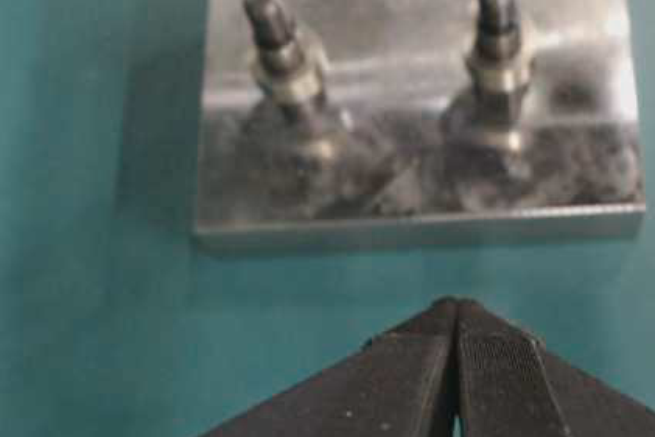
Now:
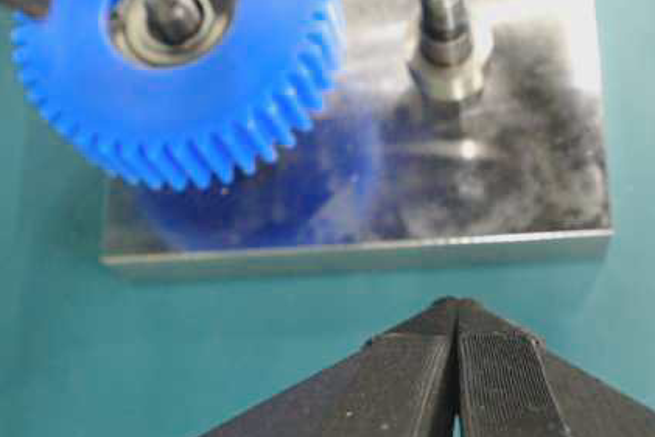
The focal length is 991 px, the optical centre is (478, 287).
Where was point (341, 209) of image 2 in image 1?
[404, 187]
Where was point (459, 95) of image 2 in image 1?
[509, 87]
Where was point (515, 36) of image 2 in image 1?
[558, 39]
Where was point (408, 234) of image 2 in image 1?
[463, 208]
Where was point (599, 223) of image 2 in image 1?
[634, 199]
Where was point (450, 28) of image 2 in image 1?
[503, 25]
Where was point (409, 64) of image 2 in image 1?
[466, 58]
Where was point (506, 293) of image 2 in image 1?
[548, 265]
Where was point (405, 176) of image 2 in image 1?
[460, 158]
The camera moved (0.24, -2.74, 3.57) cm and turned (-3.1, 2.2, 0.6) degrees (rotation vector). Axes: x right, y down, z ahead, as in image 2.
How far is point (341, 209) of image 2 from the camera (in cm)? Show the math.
In image 1: (404, 187)
Lens distortion: small
With the camera's turn undone = (404, 187) rotated by (3.1, -2.2, -0.6) degrees = (364, 133)
Parallax in y = 133 - 209 = -76 px
Pixels from centre = 133 - 287 = -154 px
Depth = (focal length * move down - pixels from centre * move ahead) / parallax = (991 * (-2.74) - (-154) * 3.57) / (-76) = (-2715.34 - (-549.78)) / (-76) = -2165.56 / (-76) = 28.5 cm
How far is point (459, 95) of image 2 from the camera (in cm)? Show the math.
In image 1: (509, 87)
Lens distortion: small
With the camera's turn undone = (509, 87) rotated by (3.1, -2.2, -0.6) degrees = (469, 31)
Parallax in y = 31 - 95 = -64 px
Pixels from centre = 31 - 287 = -256 px
Depth = (focal length * move down - pixels from centre * move ahead) / parallax = (991 * (-2.74) - (-256) * 3.57) / (-64) = (-2715.34 - (-913.92)) / (-64) = -1801.42 / (-64) = 28.1 cm
